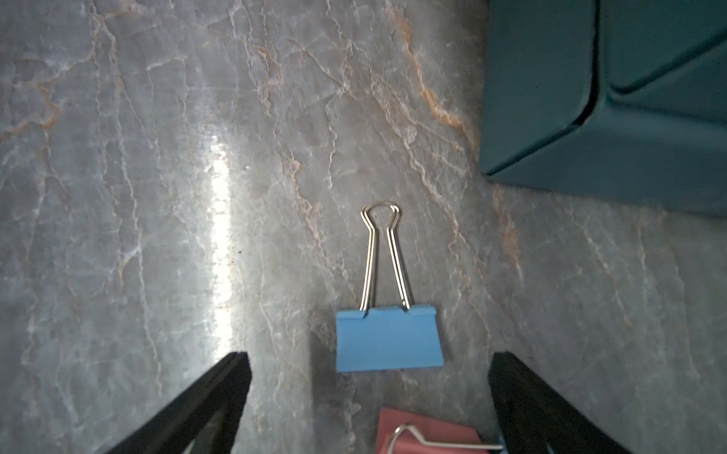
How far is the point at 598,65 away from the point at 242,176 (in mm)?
159

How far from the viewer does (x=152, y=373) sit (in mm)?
134

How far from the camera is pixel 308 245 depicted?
0.145m

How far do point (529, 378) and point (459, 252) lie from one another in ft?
0.247

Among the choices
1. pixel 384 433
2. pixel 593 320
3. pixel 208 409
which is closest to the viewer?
pixel 208 409

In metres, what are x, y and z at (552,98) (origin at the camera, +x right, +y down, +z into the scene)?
(0.071, -0.045, 0.095)

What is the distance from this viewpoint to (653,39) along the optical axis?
0.213 ft

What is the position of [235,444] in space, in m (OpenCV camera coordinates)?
(-0.063, 0.101, 0.132)

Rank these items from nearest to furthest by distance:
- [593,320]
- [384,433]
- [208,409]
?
[208,409] → [384,433] → [593,320]

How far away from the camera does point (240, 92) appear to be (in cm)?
15.3

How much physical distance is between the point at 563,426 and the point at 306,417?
0.115 m

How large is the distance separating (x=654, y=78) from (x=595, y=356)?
0.143 meters

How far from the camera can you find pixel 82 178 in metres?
0.143

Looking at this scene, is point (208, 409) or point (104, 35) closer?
point (208, 409)

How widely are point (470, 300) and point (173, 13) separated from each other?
0.776 ft

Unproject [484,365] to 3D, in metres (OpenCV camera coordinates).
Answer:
(0.067, 0.071, 0.143)

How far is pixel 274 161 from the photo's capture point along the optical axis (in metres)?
0.149

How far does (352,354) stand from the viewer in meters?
0.126

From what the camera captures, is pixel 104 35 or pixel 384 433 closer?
pixel 384 433

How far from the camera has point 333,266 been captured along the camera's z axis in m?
0.145

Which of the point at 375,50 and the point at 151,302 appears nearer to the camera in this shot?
the point at 151,302

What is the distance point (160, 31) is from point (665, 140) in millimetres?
249

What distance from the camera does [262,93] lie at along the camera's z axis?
15.3cm
